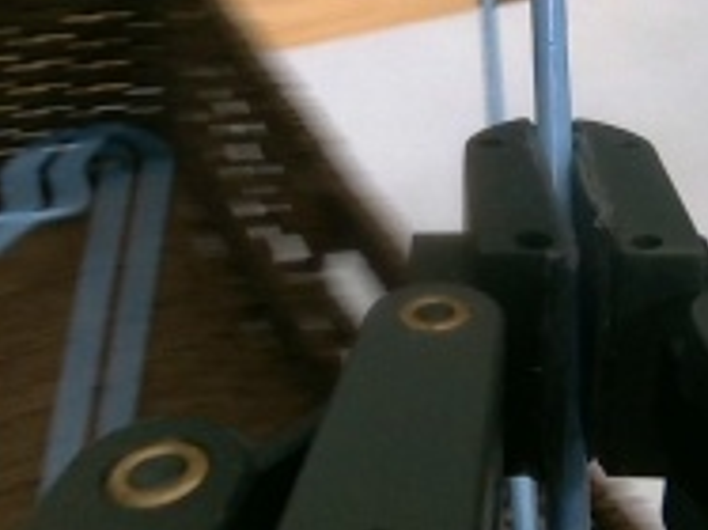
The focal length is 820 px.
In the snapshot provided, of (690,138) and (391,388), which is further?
(690,138)

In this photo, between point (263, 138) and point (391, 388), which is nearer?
point (391, 388)

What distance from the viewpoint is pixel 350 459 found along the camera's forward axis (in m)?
0.063

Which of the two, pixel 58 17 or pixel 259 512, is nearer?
pixel 259 512

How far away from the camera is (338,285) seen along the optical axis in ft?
0.948

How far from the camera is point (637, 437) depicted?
0.287ft

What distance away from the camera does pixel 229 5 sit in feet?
0.975

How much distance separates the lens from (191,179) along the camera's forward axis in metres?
0.380

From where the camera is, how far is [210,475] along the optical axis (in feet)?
0.216

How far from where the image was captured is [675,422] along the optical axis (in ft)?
0.267

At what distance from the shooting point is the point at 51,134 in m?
0.378

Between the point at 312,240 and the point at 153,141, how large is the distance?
14.0cm

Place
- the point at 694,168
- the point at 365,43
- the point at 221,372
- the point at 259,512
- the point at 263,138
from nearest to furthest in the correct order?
the point at 259,512, the point at 263,138, the point at 221,372, the point at 694,168, the point at 365,43

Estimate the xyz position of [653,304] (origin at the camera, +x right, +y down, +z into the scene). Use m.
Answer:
(0.032, 0.004, 0.084)

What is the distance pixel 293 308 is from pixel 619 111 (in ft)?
0.894

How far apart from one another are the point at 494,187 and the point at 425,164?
1.073ft

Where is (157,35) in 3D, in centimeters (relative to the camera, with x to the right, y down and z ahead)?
(-8.0, -9.5, 36.1)

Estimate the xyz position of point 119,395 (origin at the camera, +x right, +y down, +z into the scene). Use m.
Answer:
(-0.084, 0.048, 0.321)

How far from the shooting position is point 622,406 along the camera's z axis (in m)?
0.087

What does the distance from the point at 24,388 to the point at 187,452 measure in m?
0.273

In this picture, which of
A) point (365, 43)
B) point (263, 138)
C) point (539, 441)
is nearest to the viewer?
point (539, 441)
